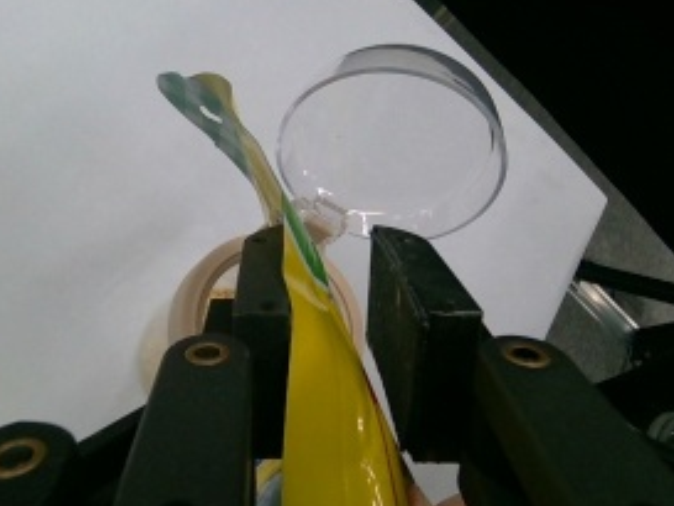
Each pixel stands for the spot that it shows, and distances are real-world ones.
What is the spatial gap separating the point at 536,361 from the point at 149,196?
0.263 meters

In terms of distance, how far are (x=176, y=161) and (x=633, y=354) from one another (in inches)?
56.65

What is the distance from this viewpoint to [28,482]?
52 mm

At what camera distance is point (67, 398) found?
247 millimetres

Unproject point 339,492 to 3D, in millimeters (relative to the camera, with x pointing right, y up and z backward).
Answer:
(0, -33, -73)

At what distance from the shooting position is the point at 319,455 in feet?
0.250

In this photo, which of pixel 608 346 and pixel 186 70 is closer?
pixel 186 70

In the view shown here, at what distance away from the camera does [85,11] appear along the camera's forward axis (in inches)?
12.35

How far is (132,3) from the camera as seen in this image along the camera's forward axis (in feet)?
1.085

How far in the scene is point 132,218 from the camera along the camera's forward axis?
28.9 centimetres

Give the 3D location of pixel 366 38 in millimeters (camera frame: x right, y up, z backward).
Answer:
(21, 165, -419)

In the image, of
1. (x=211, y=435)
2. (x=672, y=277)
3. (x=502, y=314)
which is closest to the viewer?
(x=211, y=435)

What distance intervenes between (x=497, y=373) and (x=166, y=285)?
0.243 metres

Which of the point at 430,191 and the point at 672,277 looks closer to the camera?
the point at 430,191

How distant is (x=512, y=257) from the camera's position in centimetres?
41.7

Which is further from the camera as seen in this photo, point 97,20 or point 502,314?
point 502,314

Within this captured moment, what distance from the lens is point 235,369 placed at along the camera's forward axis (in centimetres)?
7.1

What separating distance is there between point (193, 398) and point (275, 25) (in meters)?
0.364

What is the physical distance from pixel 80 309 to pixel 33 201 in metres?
0.063

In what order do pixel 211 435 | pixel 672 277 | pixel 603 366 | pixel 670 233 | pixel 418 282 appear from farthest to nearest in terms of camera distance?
pixel 672 277 → pixel 603 366 → pixel 670 233 → pixel 418 282 → pixel 211 435

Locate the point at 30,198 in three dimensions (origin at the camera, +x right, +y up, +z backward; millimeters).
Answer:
(-161, 29, -266)

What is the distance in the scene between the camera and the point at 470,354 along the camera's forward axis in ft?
0.272

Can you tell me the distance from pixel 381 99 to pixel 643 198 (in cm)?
129.4
